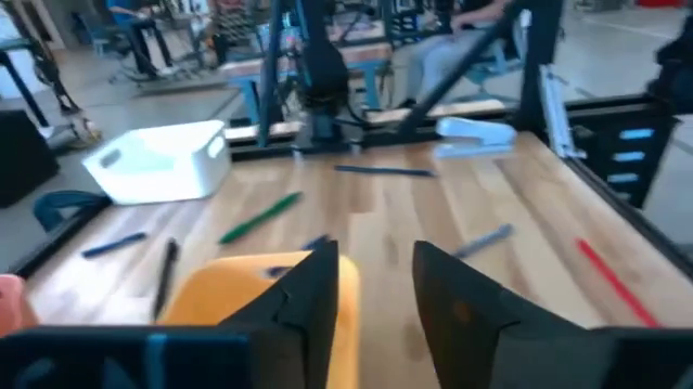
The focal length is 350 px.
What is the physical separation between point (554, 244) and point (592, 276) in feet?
0.171

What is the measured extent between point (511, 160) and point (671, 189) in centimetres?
175.9

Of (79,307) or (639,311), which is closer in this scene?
(639,311)

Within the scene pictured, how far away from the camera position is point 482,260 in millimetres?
367

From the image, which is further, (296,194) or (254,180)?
(254,180)

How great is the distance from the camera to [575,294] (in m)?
0.315

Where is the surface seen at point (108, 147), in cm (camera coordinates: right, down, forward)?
(-41.3, -8.1, 61.0)

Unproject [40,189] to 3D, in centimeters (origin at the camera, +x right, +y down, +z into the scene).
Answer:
(-241.9, -4.3, 277.1)

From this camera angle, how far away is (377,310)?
33.1 centimetres

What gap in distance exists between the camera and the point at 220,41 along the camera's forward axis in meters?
4.986

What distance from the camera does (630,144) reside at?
0.598 meters

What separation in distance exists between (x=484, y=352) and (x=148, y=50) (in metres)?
5.842

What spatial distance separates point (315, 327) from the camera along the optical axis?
0.064 metres

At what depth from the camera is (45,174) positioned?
9.448ft

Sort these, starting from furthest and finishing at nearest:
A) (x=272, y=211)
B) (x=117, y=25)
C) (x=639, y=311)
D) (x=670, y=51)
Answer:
(x=117, y=25) > (x=670, y=51) > (x=272, y=211) > (x=639, y=311)

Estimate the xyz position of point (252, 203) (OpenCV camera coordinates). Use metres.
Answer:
(-0.143, 0.013, 0.535)

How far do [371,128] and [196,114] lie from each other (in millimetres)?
3485

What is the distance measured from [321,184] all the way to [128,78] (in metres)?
5.550

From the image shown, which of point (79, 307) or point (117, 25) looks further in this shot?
point (117, 25)

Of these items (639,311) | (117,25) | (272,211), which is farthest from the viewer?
(117,25)

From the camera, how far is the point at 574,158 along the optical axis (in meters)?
0.511

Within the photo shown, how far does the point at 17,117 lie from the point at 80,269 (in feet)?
10.663

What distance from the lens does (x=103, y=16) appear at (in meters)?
4.560
